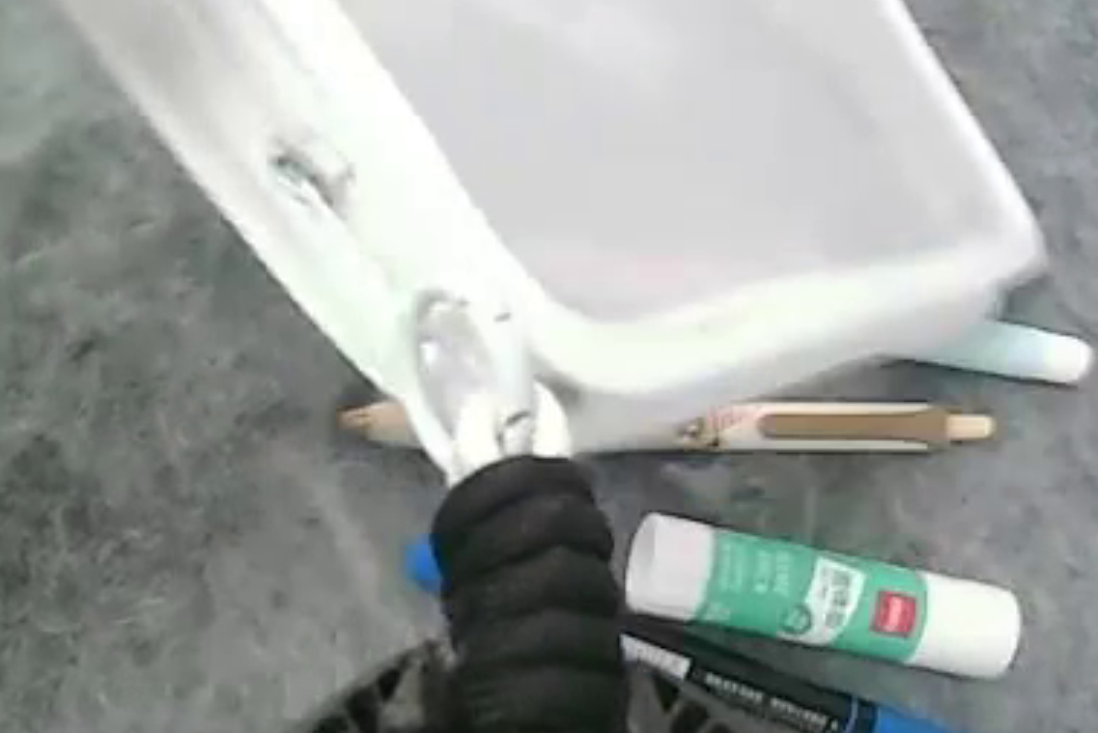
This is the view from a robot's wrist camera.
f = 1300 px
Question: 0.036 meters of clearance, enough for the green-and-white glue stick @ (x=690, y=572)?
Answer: Yes

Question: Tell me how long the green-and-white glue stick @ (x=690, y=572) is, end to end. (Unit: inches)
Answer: Looks like 3.3 inches.

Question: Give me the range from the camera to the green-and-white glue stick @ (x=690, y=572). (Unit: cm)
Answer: I'd say 26.1 centimeters.

